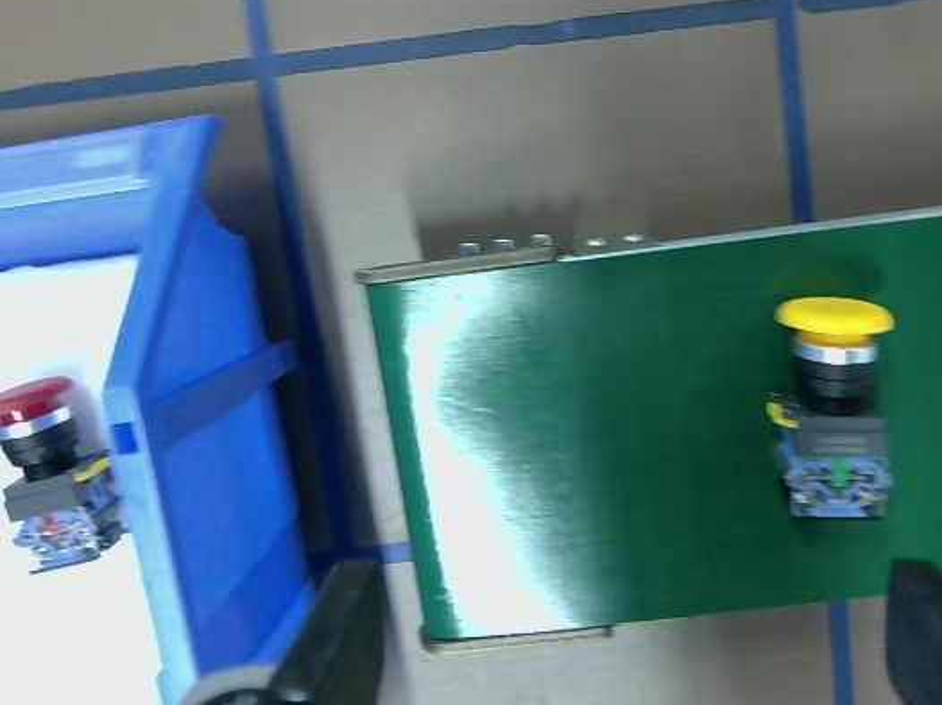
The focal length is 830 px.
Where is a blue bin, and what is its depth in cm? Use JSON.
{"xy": [201, 467], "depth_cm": 29.7}
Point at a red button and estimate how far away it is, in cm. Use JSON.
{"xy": [38, 399], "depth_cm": 34.7}
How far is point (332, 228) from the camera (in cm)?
38.2
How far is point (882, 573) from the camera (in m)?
0.333
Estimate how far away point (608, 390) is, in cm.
32.5
